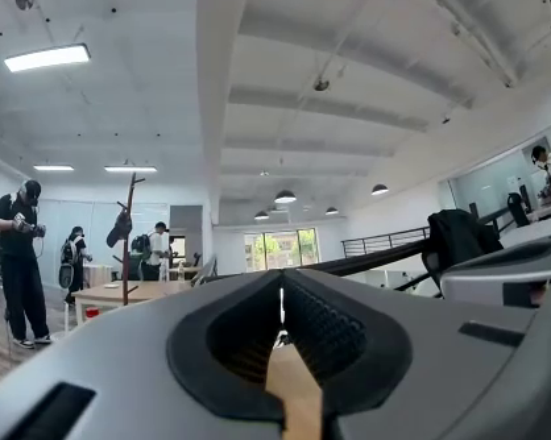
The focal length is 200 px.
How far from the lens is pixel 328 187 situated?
7634mm

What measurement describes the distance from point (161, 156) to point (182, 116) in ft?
6.430

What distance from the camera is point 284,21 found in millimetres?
1742

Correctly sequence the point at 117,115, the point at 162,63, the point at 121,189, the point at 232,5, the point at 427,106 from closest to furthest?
the point at 232,5
the point at 162,63
the point at 117,115
the point at 427,106
the point at 121,189

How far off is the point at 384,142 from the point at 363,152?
84.9cm

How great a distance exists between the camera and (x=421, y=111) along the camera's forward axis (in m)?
3.973

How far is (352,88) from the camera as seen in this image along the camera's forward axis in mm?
3188

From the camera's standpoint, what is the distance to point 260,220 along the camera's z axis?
7.171 m

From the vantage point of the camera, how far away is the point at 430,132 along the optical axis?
5047 millimetres

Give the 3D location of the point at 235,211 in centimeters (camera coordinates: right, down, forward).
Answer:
(-142.7, -28.2, 704.9)

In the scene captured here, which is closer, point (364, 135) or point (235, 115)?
point (235, 115)

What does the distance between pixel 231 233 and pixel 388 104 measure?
6.175m

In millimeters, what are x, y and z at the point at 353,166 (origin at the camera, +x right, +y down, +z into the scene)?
(2870, -1873, 6744)

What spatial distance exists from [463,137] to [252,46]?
6598 millimetres

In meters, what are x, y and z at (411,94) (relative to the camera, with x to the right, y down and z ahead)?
(3.100, -2.679, 3.310)

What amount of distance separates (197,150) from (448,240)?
17.965 ft

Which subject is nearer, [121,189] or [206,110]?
[206,110]

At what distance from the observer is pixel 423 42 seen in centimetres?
192.0

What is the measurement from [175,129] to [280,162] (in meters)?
3.000

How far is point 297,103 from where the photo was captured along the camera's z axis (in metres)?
3.490

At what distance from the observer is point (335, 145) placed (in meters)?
5.374

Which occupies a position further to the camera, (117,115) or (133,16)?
(117,115)

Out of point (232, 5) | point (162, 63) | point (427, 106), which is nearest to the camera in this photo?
point (232, 5)
